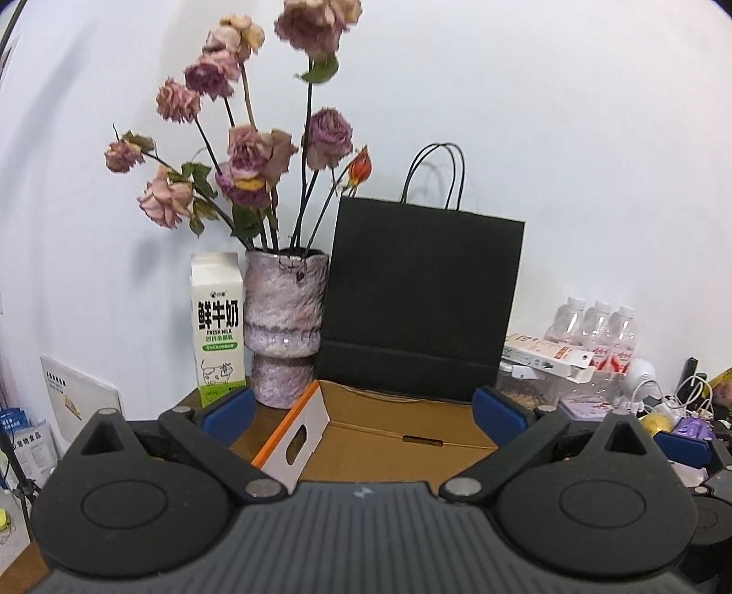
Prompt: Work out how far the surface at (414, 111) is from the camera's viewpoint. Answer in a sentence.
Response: In this image, the depth of the surface at (414, 111) is roughly 0.492 metres.

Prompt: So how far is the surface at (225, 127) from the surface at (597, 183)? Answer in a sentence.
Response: The segment joining the surface at (225, 127) and the surface at (597, 183) has a length of 0.681 metres.

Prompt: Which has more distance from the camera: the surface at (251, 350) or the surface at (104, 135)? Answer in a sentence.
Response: In terms of distance to the camera, between the surface at (104, 135) and the surface at (251, 350) the larger belongs to the surface at (104, 135).

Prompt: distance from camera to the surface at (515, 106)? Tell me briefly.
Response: The depth at the surface at (515, 106) is 0.467 metres.

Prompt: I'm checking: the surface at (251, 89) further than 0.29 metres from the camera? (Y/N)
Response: Y

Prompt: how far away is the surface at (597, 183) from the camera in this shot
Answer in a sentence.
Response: The surface at (597, 183) appears at a camera distance of 0.475 metres.

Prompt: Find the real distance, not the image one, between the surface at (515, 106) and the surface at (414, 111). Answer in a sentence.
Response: The 3D distance between the surface at (515, 106) and the surface at (414, 111) comes to 0.177 metres.

